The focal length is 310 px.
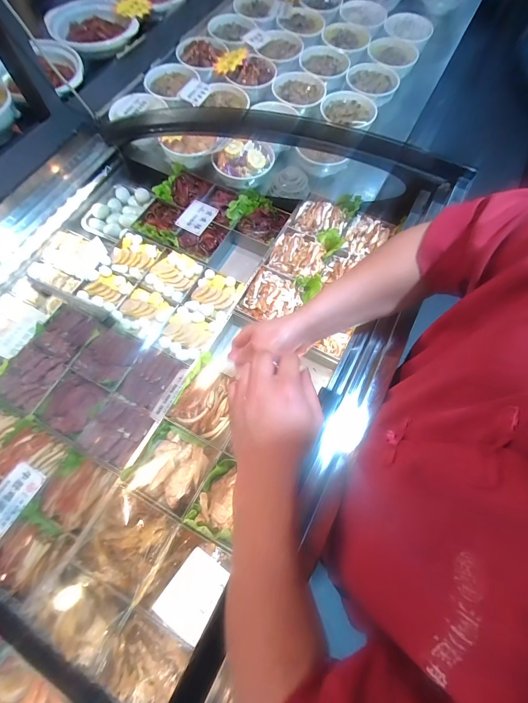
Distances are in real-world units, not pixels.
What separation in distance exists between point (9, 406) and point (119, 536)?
403 mm

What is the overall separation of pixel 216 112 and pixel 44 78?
461 mm

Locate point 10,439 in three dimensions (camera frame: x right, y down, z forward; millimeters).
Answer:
(-507, 176, 627)

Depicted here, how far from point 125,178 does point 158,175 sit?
12.5 cm

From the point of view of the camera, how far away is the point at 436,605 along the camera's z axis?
0.654 feet

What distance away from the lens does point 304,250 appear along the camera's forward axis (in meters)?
0.682

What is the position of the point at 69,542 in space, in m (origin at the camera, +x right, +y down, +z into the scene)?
(-0.357, 0.350, 0.575)

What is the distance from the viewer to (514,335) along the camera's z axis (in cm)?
24.3

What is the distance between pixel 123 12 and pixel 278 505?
1.491 metres

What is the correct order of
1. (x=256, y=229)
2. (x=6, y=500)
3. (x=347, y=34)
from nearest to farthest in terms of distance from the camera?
(x=6, y=500) → (x=256, y=229) → (x=347, y=34)

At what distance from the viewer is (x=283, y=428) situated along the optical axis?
0.287m

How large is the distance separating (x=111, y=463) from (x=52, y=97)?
937 mm

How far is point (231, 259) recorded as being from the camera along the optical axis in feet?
2.848

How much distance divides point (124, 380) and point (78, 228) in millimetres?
588

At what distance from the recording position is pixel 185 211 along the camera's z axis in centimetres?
86.5

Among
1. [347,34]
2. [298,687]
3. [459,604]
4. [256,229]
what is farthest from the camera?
[347,34]

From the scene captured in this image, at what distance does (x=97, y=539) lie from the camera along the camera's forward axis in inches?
19.18

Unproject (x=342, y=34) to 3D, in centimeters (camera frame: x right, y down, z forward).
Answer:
(30.7, -124.3, 122.7)

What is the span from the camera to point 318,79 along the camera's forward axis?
1119mm

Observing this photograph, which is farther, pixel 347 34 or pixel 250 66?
pixel 347 34

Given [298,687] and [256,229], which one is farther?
[256,229]

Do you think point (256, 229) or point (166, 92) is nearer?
point (256, 229)

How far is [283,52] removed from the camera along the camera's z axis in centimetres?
117.2
